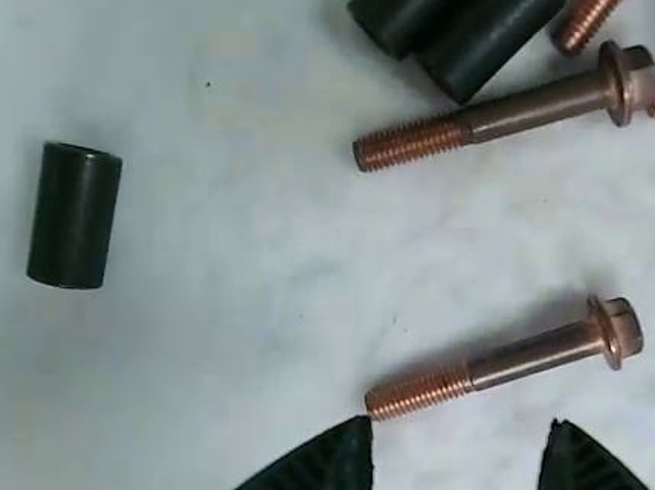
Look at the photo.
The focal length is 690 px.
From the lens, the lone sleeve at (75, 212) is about 16.4 centimeters away.
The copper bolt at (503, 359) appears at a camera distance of 17.8 centimeters.
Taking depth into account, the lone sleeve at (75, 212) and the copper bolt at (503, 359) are 11.0 centimeters apart.
